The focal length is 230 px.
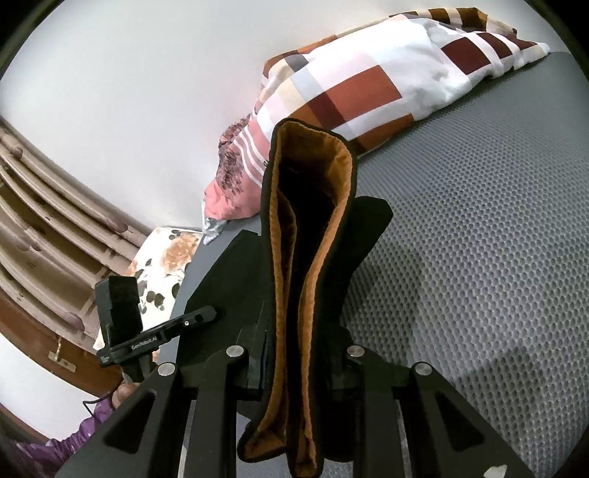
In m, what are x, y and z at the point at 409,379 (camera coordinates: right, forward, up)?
(0.043, 0.065, -0.048)

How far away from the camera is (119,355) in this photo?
179mm

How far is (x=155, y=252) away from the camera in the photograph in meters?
0.804

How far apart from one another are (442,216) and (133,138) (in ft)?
2.642

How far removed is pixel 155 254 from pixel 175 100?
60.1 cm

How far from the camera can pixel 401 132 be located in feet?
0.828

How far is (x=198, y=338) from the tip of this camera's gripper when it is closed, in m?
0.173

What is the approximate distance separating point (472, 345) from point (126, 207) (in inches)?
49.34

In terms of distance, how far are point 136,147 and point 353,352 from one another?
0.816m

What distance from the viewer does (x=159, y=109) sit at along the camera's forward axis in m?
0.442

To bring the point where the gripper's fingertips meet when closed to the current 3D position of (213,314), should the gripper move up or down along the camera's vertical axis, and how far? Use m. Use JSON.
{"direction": "down", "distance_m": 0.041}

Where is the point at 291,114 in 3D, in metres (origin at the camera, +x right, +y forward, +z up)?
(-0.001, 0.270, 0.184)

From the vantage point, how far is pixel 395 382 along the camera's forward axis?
64mm

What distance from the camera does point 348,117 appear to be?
0.239m

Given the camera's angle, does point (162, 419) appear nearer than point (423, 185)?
Yes

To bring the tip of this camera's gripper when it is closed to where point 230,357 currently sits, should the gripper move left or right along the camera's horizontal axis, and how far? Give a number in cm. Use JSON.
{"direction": "left", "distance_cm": 2.4}

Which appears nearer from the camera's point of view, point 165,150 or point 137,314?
point 137,314

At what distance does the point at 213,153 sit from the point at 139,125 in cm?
27.1

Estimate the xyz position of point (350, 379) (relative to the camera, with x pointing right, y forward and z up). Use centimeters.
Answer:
(2.0, 6.9, -4.6)

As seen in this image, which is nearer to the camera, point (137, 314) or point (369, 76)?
point (369, 76)

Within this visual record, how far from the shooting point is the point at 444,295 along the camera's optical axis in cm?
13.5

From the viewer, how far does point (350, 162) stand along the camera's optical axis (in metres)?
0.096

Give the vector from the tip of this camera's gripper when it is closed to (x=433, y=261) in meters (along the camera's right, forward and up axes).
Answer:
(0.109, 0.025, 0.027)

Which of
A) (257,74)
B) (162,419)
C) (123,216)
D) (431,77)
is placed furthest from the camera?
(123,216)

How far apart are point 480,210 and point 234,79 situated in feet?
1.603

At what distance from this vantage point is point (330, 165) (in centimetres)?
10.7

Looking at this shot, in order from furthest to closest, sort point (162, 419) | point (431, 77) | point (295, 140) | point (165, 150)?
point (165, 150)
point (431, 77)
point (295, 140)
point (162, 419)
